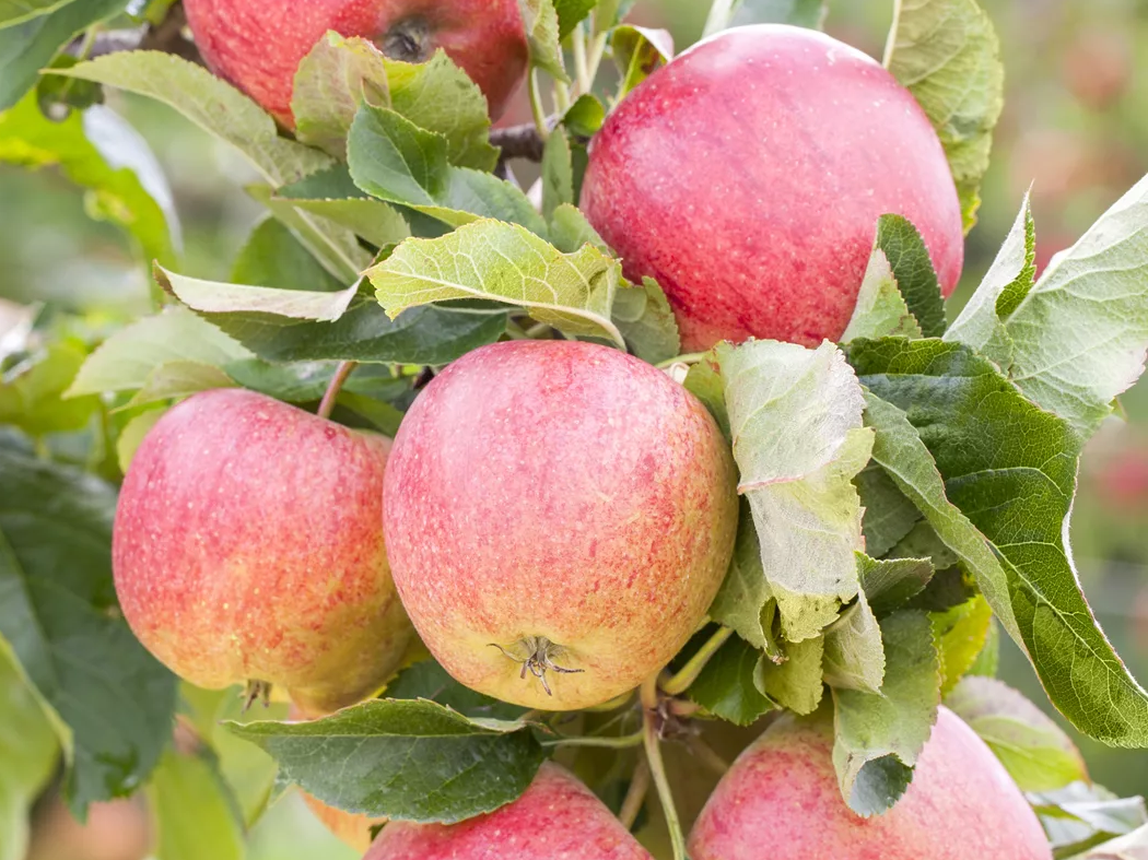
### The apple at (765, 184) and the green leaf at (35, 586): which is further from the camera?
green leaf

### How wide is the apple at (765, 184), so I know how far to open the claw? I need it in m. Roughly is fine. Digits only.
0.07

